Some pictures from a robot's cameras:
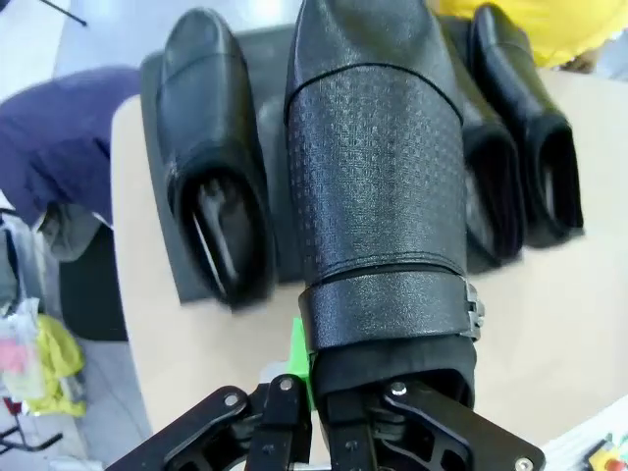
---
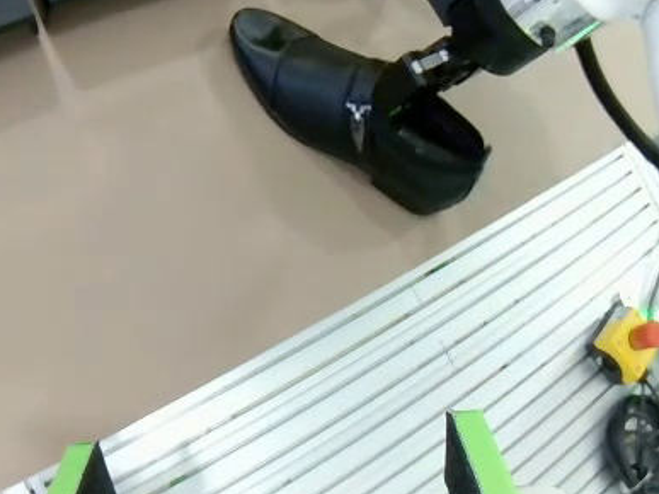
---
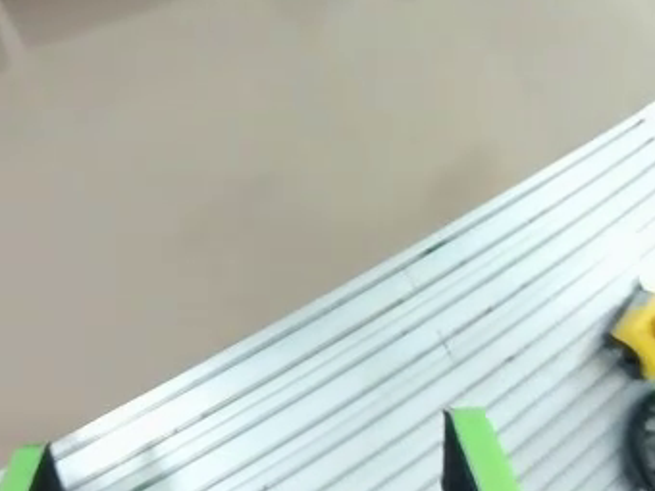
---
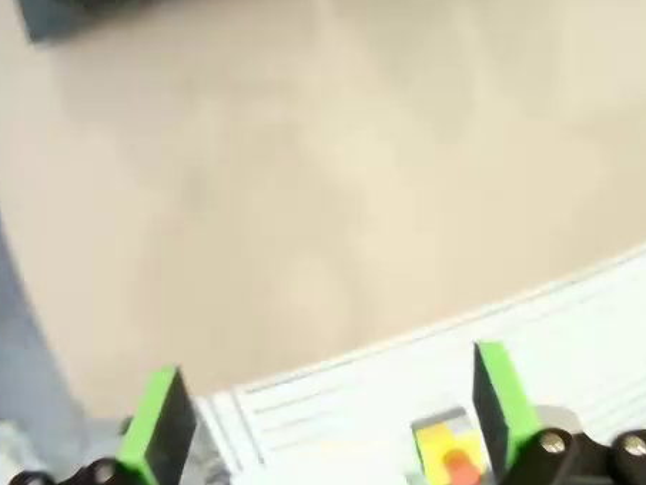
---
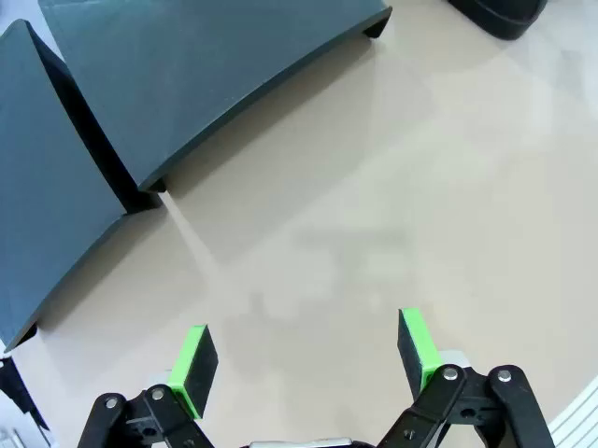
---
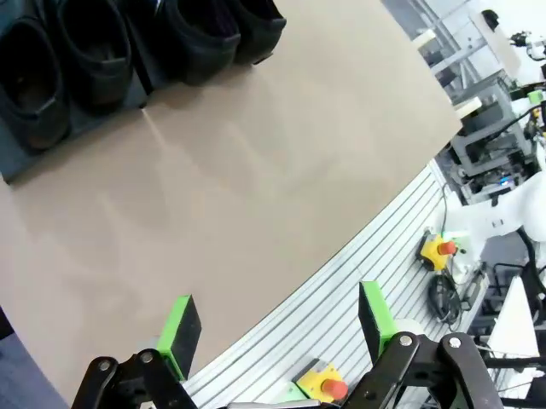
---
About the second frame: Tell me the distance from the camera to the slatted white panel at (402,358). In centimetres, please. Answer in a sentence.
The distance from the camera to the slatted white panel at (402,358) is 71.3 cm.
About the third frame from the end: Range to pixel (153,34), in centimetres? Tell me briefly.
The range from the camera to pixel (153,34) is 38.0 cm.
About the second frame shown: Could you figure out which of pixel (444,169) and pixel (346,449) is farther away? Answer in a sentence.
Depth comparison of pixel (444,169) and pixel (346,449): the farther is pixel (346,449).
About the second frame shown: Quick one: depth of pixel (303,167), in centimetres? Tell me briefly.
The distance between the lens and pixel (303,167) is 57.7 cm.
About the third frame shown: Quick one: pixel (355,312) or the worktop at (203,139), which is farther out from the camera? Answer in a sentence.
Of the worktop at (203,139) and pixel (355,312), the one farther from the camera is pixel (355,312).
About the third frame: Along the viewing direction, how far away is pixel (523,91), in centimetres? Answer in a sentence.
From the look of it, pixel (523,91) is 67.9 cm from the camera.
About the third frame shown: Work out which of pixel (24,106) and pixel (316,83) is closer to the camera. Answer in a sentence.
Between pixel (24,106) and pixel (316,83), the lens is nearest to pixel (24,106).
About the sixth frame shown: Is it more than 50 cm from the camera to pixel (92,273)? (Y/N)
N
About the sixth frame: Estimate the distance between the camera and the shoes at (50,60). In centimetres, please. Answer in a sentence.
Seen from the camera, the shoes at (50,60) lie at a depth of 21.9 cm.
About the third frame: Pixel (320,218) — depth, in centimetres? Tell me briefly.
In camera coordinates, pixel (320,218) has a depth of 56.9 cm.
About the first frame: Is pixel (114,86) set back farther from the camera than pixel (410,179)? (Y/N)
Y
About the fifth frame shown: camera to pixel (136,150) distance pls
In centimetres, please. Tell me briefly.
The z-distance from the camera to pixel (136,150) is 20.6 cm.
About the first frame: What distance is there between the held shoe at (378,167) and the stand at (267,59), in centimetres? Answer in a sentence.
The stand at (267,59) lies at a distance from the held shoe at (378,167) of about 25.4 cm.
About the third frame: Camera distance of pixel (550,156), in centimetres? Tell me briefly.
From the lens, pixel (550,156) is about 67.2 cm away.
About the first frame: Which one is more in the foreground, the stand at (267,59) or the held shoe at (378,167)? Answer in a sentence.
Between the stand at (267,59) and the held shoe at (378,167), the one that comes first in depth is the held shoe.
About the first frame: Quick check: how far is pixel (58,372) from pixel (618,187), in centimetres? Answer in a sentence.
The direct distance between pixel (58,372) and pixel (618,187) works out to 176.0 cm.
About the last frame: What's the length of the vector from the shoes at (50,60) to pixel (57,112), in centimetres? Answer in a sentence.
The direct distance between the shoes at (50,60) and pixel (57,112) works out to 5.5 cm.
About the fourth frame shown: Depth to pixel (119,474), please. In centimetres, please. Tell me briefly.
The range from the camera to pixel (119,474) is 10.2 cm.
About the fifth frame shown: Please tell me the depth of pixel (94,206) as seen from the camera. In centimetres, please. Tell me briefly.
The scene depth at pixel (94,206) is 20.6 cm.
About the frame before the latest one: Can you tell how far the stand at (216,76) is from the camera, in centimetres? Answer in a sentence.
The range from the camera to the stand at (216,76) is 20.0 cm.
